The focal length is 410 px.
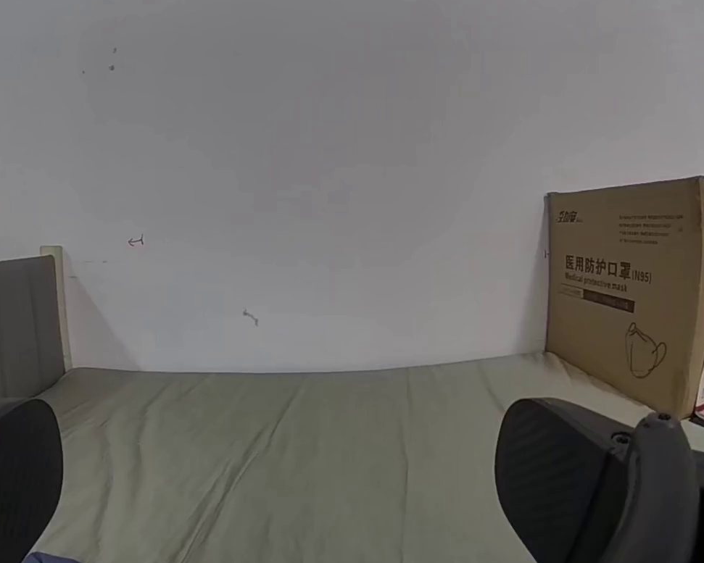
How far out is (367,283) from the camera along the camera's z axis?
1.176m

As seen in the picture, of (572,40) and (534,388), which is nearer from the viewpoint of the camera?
(534,388)

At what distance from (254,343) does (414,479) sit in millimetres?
655

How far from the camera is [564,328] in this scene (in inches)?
46.48

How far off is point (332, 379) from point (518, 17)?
4.246 feet

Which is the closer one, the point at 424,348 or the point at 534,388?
the point at 534,388

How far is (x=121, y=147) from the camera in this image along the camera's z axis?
40.31 inches

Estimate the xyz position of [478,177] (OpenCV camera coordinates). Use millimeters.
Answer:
(389, -298, 1187)

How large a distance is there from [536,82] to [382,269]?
799 millimetres

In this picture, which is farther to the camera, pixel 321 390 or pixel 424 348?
pixel 424 348

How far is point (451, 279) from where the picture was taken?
121.2 cm

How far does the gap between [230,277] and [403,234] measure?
0.504 metres

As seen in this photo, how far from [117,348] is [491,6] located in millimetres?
1629

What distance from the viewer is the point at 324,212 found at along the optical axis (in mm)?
1134

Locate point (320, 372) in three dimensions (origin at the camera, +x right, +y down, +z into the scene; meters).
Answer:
(-0.084, 0.262, 1.175)

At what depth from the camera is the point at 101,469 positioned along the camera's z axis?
58.9cm

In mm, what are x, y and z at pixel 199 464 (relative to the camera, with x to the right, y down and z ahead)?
(-256, 336, 661)

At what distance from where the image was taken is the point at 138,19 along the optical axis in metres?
0.971

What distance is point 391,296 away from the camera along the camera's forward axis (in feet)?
3.908

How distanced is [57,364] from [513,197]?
1.450 meters

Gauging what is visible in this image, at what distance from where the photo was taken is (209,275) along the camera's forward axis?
1112mm
